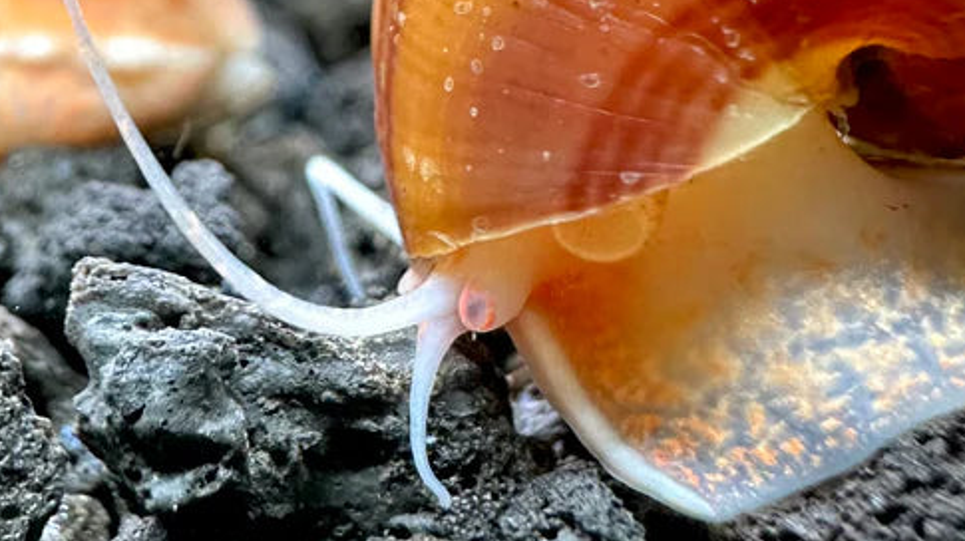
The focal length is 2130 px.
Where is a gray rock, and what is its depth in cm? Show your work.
Position in the image: (261, 412)
Endpoints: (70, 341), (512, 472)
Apparent size = sqrt((512 - 70)**2 + (472 - 341)**2) = 461 px
Real size ~ 2.0 cm
Depth = focal length * real size / apparent size = 2130 * 2.0 / 461 = 9.2 cm
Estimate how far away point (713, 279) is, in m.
0.096
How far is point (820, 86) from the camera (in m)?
0.094
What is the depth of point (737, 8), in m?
0.090
